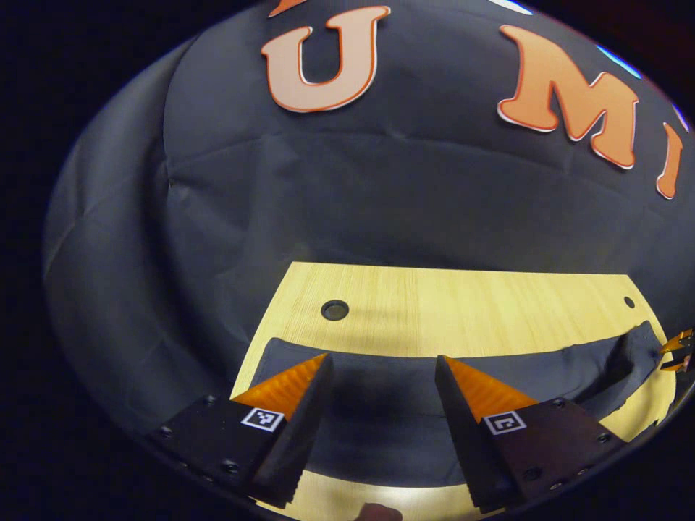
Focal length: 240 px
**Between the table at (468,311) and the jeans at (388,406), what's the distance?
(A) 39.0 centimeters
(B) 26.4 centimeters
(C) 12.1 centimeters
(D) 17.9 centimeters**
(B)

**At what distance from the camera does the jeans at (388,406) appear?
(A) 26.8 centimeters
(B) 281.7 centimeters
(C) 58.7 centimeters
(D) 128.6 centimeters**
(A)

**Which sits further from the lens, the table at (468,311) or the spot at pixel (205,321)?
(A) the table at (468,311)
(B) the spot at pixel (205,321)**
(B)

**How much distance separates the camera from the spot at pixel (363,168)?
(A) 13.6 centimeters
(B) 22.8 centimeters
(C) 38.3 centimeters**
(C)

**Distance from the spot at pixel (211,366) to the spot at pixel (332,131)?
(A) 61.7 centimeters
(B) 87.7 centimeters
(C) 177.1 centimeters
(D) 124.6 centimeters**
(B)

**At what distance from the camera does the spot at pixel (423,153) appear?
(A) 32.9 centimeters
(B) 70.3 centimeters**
(A)

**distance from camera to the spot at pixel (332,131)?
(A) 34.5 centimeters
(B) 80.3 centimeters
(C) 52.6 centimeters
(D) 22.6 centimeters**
(A)

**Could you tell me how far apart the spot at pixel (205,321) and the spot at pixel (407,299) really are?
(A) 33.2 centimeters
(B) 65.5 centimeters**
(B)

